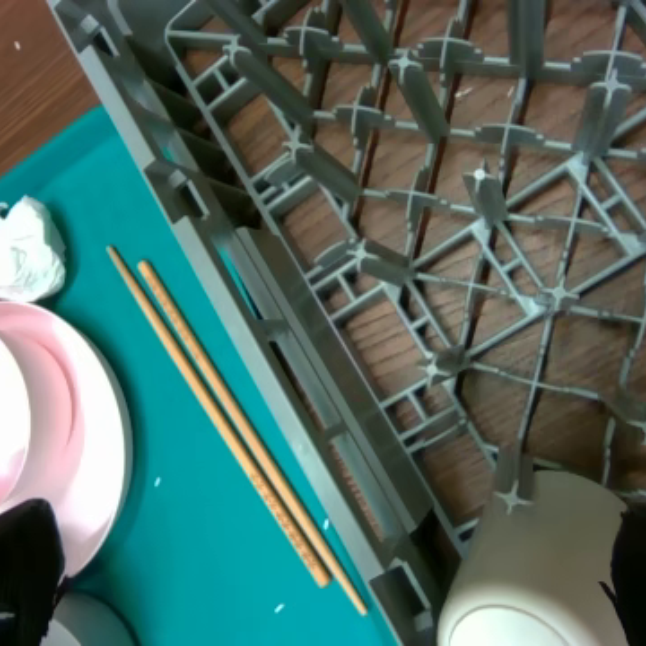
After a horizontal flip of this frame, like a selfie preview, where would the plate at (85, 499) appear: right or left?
right

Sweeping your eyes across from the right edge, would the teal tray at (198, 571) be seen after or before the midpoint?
after

